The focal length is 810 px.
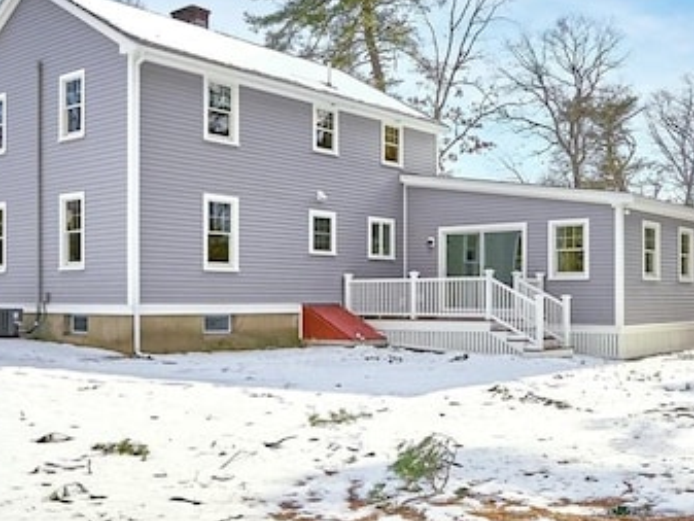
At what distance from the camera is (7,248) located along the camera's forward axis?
1703 centimetres

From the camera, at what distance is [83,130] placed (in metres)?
15.3

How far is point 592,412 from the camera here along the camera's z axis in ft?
28.9

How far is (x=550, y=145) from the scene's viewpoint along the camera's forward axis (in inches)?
1287

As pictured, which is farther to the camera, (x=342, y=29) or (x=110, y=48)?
(x=342, y=29)

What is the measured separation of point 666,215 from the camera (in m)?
17.7

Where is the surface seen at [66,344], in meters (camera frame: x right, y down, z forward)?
(-4.96, 1.48, 15.16)

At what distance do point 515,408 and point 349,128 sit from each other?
419 inches

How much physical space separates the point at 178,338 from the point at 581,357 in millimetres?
7693

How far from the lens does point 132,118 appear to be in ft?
47.0

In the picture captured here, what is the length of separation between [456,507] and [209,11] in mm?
16963

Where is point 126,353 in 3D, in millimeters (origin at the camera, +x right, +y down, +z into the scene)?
(-3689, 1540, 14264)

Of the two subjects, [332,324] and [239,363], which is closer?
[239,363]

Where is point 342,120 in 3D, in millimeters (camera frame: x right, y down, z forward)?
(-76, -3195, 18273)

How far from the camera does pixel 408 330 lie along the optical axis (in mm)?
16984

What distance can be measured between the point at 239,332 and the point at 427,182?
6041 mm

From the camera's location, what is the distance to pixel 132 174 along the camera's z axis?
564 inches

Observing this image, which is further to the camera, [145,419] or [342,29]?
[342,29]

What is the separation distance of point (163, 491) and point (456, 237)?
13.7 meters

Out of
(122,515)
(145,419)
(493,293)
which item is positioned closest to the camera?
(122,515)

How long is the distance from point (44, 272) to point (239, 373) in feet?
20.0

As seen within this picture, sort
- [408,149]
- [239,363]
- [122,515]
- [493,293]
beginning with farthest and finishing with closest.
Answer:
[408,149] > [493,293] > [239,363] > [122,515]

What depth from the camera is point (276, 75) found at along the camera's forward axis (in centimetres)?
1735
